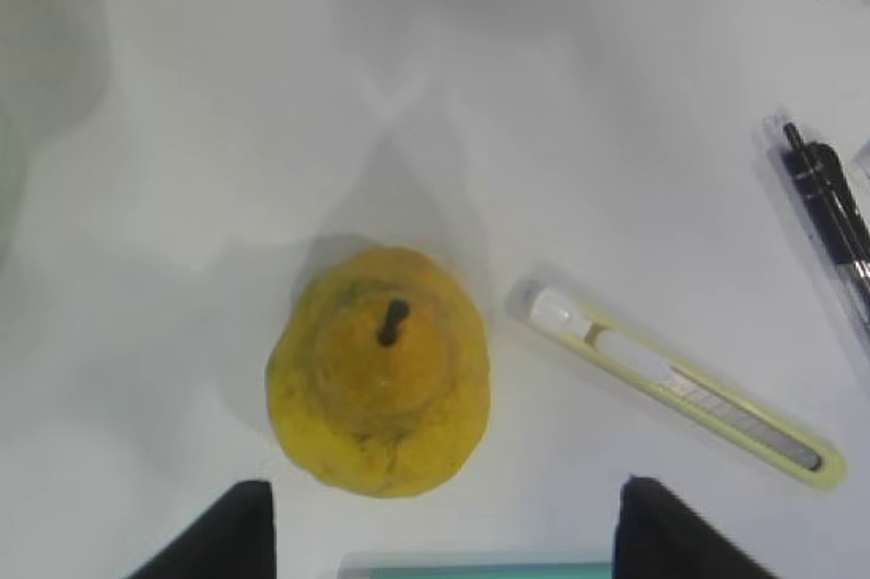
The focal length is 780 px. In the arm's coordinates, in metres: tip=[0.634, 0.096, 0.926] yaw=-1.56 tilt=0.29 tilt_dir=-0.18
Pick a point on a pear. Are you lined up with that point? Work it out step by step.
Pear: at (380, 374)
Going straight down, the gripper lands at: (425, 422)
Offset right in the image ≈ -0.011 m
Offset up in the image ≈ 0.016 m
Image right, in the arm's axes = (cos(yaw), sin(yaw)) = (cos(-1.56), sin(-1.56)) = (0.011, -1.000)
Image up, in the arm's axes = (-sin(yaw), cos(yaw)) = (1.000, 0.011)
Move = offset right × image right + offset up × image up = -0.011 × (0.011, -1.000) + 0.016 × (1.000, 0.011) = (0.016, 0.011) m
Target = tip + move = (0.634, 0.096) + (0.016, 0.011) = (0.650, 0.107) m
Distance to move = √(0.016² + 0.011²) = 0.019 m
Lined up (within 0.02 m)? 0.019 < 0.02, so yes
